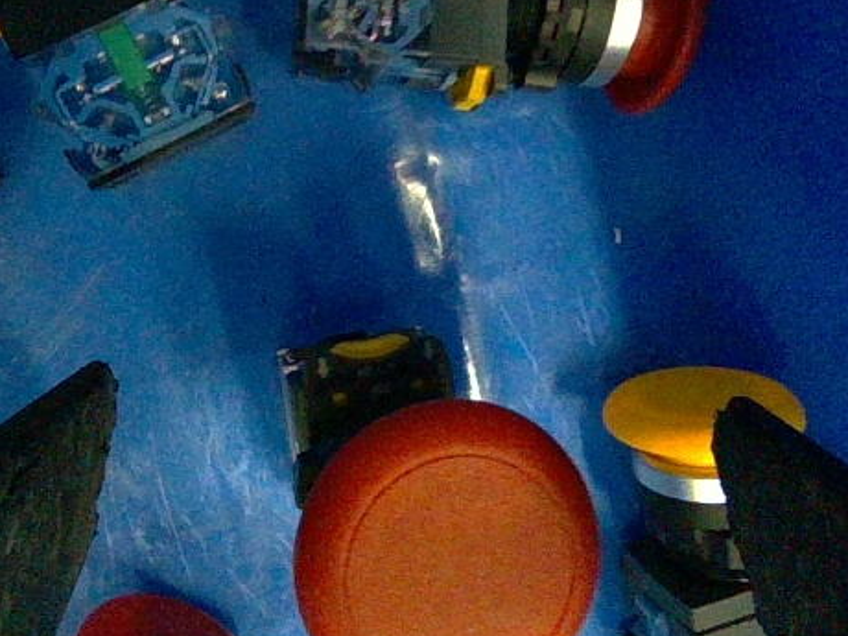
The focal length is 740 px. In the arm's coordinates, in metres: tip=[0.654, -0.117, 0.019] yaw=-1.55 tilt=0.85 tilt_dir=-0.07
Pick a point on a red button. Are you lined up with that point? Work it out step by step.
Red button: at (445, 541)
Spot straight below the gripper: (411, 393)
Error right in the picture: about 0.002 m
Error up in the picture: about -0.018 m
Picture right, in the arm's axes = (cos(yaw), sin(yaw)) = (cos(-1.55), sin(-1.55)) = (0.021, -1.000)
Picture up, in the arm's axes = (-sin(yaw), cos(yaw)) = (1.000, 0.021)
Move = error right * picture right + error up * picture up = 0.002 * (0.021, -1.000) + (-0.018) * (1.000, 0.021) = (-0.018, -0.002) m
New position = tip + move = (0.654, -0.117) + (-0.018, -0.002) = (0.636, -0.119) m
Length of the move = sqrt((-0.018)^2 + (-0.002)^2) = 0.018 m
Lined up (within 0.02 m)? 0.018 < 0.02, so yes
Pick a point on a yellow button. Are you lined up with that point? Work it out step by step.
Yellow button: at (699, 424)
Spot straight below the gripper: (411, 393)
Error right in the picture: about 0.065 m
Error up in the picture: about 0.000 m
Picture right, in the arm's axes = (cos(yaw), sin(yaw)) = (cos(-1.55), sin(-1.55)) = (0.021, -1.000)
Picture up, in the arm's axes = (-sin(yaw), cos(yaw)) = (1.000, 0.021)
Move = error right * picture right + error up * picture up = 0.065 * (0.021, -1.000) + 0.000 * (1.000, 0.021) = (0.001, -0.065) m
New position = tip + move = (0.654, -0.117) + (0.001, -0.065) = (0.655, -0.182) m
Length of the move = sqrt(0.001^2 + (-0.065)^2) = 0.065 m
Lined up (within 0.02 m)? 0.065 >= 0.02, so no
